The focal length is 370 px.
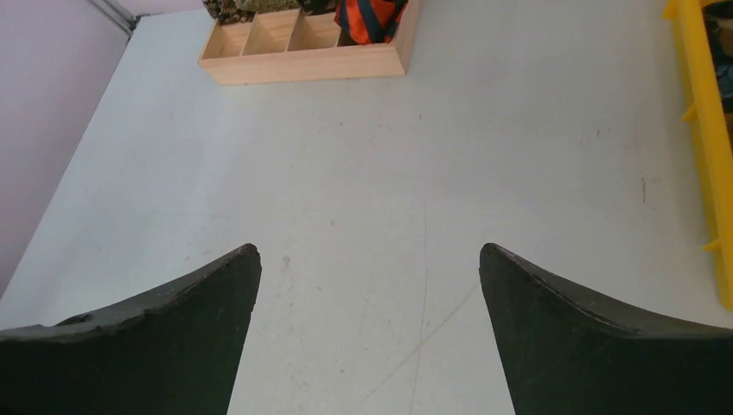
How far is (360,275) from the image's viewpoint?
406mm

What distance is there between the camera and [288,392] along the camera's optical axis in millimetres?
386

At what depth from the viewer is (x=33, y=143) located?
2.191 feet

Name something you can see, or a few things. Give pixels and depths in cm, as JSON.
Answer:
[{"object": "box", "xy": [302, 61], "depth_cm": 49.8}, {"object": "red-orange roll", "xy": [372, 16], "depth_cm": 42.0}]

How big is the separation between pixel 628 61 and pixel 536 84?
93mm

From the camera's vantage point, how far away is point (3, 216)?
0.639 meters

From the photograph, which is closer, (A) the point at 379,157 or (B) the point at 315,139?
(A) the point at 379,157

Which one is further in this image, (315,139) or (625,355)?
(315,139)

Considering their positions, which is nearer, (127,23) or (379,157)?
(379,157)

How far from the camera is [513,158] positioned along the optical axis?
0.397m

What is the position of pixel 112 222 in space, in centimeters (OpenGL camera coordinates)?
(-39.4, -2.2, -56.5)

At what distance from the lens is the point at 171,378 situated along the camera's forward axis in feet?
0.276

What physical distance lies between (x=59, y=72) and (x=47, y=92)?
0.046 m

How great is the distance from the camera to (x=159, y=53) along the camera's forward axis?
689 mm

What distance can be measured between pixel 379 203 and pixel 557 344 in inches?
13.61

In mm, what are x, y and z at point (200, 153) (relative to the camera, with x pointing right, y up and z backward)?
(-253, 82, -556)

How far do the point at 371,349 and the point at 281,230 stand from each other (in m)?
0.182

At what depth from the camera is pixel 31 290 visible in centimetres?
57.1
